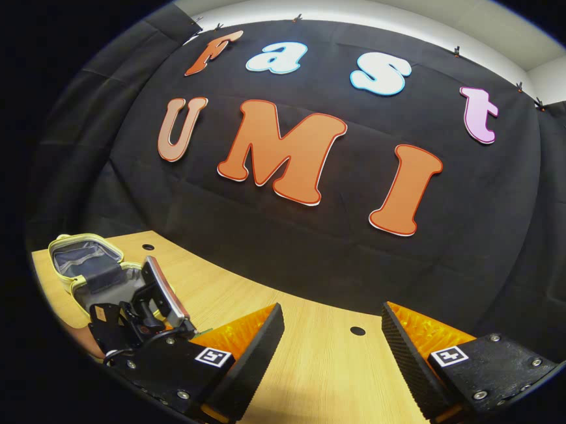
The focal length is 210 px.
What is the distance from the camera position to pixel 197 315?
18.77 inches

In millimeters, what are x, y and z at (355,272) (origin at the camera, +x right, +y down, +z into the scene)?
(234, 232, 639)

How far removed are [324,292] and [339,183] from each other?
0.435m

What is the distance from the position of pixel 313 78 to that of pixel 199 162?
531mm

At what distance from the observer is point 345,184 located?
601 mm

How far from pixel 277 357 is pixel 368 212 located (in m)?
0.532

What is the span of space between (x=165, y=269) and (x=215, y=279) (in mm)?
198

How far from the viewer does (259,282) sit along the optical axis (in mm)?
762

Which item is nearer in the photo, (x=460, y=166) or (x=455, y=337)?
(x=455, y=337)

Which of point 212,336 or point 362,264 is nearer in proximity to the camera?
point 212,336

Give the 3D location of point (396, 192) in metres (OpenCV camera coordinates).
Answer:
(0.336, -0.070, 0.561)

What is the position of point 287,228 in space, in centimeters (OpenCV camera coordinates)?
(1.4, 6.0, 67.7)

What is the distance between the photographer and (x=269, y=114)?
2.074 feet

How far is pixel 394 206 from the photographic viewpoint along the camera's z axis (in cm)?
56.9

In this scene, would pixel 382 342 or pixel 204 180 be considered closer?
pixel 382 342

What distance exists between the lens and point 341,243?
0.635m

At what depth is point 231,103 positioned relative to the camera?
0.673 metres

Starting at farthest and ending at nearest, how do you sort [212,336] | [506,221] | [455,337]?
[506,221], [212,336], [455,337]

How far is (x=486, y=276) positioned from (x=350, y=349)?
61.4cm

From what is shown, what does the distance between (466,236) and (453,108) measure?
1.702 feet

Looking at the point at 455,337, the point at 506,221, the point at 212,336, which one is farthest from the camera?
the point at 506,221

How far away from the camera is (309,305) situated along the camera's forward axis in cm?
68.5

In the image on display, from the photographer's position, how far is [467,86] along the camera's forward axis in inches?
15.79
